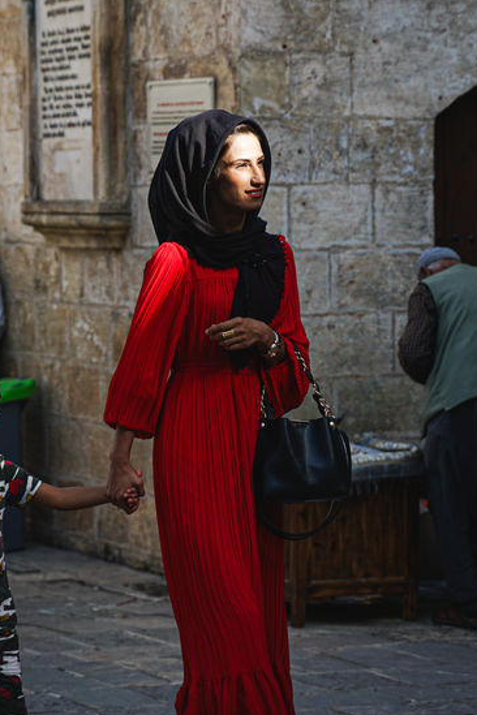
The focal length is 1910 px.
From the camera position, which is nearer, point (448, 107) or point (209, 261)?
point (209, 261)

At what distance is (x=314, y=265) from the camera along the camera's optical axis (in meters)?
8.55

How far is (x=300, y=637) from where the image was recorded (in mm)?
7748

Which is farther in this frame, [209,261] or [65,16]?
[65,16]

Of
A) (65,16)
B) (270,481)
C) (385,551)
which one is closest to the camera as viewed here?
(270,481)

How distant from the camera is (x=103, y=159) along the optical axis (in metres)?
9.17

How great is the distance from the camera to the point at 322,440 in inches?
201

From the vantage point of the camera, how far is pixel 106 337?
31.2ft

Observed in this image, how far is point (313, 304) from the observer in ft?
28.1

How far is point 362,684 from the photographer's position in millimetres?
6870

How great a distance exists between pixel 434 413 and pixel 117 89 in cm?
239

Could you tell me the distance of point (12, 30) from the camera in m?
10.3

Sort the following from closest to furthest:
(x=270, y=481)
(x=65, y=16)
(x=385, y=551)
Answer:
1. (x=270, y=481)
2. (x=385, y=551)
3. (x=65, y=16)

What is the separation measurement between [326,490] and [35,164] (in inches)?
203

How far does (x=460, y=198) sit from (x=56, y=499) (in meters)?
4.40

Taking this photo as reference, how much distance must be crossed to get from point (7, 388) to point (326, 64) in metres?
2.55

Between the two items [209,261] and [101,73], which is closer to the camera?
[209,261]

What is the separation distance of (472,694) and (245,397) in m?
2.02

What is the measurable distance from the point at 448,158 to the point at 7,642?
4.57 m

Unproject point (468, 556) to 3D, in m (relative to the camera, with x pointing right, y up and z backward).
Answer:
(0.95, -0.82, -7.95)

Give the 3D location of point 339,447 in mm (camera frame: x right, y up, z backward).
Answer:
(269, -239, -5114)

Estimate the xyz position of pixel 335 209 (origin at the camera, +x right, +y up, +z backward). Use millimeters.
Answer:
(437, 668, -8589)

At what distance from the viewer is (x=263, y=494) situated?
510 cm
